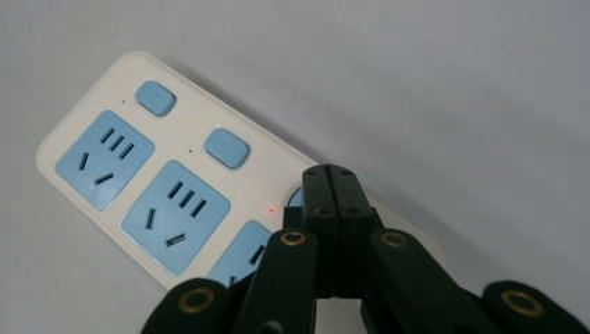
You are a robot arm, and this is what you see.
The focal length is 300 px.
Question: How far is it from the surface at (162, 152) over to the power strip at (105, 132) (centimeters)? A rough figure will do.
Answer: ~3 cm.

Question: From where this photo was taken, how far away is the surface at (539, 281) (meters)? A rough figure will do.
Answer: ~0.12 m.

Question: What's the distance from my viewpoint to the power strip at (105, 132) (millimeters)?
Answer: ~130 mm.

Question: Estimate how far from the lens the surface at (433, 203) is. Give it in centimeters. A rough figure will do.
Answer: ~13 cm.

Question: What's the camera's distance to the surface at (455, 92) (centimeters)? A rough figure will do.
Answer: ~14 cm.

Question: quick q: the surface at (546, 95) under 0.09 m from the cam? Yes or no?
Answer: No.

